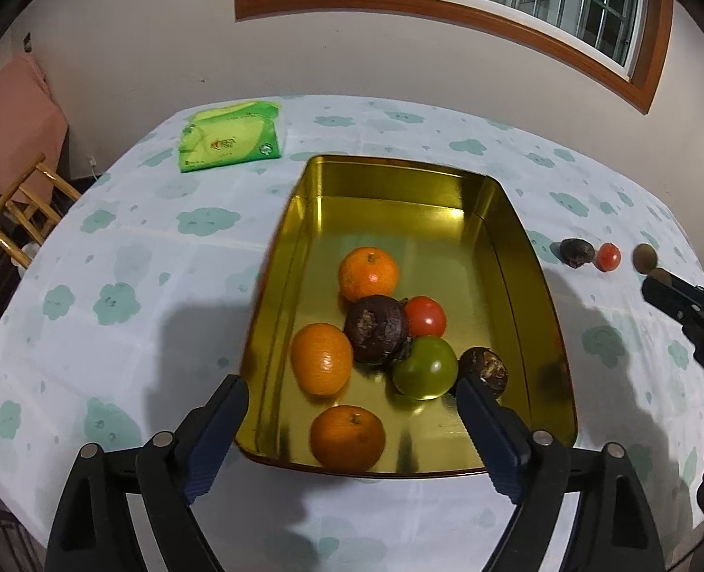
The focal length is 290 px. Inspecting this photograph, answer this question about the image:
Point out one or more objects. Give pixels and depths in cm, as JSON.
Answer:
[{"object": "gold tin", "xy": [511, 241], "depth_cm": 21.3}, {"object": "green tomato", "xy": [425, 367], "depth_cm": 14.7}, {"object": "red tomato", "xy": [426, 317], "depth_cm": 17.2}, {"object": "tabletop", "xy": [117, 260], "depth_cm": 22.6}, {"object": "green packet", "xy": [231, 136], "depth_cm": 28.9}]

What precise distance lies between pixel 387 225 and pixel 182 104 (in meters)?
1.283

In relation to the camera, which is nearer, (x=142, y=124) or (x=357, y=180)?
(x=357, y=180)

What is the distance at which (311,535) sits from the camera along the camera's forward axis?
115 millimetres

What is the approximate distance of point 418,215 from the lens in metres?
0.267

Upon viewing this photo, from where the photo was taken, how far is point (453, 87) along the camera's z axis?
0.768 metres

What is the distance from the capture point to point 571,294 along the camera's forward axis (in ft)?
0.734

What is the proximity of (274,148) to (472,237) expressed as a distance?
24.4 cm

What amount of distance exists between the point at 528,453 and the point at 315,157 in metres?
0.249

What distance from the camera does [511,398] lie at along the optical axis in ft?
0.545

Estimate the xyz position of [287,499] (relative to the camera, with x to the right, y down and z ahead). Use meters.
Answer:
(-0.036, 0.118, 0.128)

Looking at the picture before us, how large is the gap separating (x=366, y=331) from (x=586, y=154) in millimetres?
1203

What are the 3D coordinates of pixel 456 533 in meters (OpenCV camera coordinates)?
(0.061, 0.141, 0.115)

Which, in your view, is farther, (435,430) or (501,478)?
(435,430)

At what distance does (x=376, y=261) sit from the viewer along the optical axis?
0.188m

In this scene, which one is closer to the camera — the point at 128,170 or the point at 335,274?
the point at 335,274

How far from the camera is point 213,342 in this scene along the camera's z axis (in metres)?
0.184

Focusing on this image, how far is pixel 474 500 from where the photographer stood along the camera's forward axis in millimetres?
127
